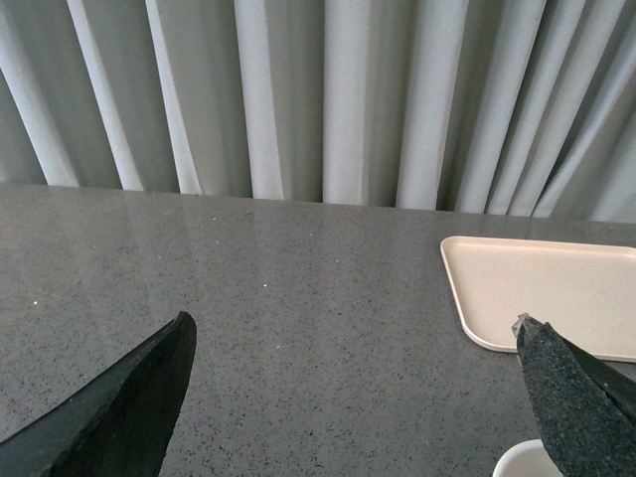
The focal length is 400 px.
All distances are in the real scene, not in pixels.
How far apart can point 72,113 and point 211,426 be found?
63.6 cm

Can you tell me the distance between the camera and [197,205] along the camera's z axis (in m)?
0.70

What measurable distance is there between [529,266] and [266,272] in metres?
0.36

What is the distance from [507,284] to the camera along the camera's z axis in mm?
511

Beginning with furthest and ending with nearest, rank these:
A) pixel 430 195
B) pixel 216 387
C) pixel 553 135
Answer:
pixel 430 195 > pixel 553 135 > pixel 216 387

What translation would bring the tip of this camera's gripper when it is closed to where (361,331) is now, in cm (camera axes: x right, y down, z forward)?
(3.9, 7.4, 33.2)

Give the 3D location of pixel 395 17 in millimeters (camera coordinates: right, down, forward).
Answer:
(110, -319, 553)

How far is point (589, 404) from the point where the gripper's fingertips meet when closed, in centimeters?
5.2

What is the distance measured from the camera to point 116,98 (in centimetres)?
63.3

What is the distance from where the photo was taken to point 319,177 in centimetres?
71.5

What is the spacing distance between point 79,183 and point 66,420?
82.2cm

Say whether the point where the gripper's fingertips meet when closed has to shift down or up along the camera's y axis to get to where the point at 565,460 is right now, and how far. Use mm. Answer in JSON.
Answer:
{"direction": "down", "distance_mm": 24}

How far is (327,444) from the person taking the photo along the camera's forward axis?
0.32 metres

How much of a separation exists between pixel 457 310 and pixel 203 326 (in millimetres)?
293

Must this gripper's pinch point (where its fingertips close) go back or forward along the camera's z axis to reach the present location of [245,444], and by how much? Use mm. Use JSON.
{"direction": "forward", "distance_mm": 220}

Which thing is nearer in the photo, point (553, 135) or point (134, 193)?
point (553, 135)

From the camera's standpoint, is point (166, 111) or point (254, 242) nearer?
point (254, 242)

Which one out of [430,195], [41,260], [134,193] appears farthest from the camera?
[134,193]

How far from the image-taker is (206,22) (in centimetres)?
58.0

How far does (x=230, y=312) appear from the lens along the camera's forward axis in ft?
1.50

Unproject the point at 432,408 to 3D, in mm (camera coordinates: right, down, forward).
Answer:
(103, 147, 352)

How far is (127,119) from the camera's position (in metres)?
0.66

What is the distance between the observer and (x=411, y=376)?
38.2 cm

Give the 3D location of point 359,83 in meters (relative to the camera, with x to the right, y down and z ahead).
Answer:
(0.062, -0.234, 0.578)

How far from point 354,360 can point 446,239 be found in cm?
27.4

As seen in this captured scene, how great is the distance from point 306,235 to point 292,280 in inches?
4.71

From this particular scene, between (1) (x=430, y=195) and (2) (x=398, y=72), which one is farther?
(1) (x=430, y=195)
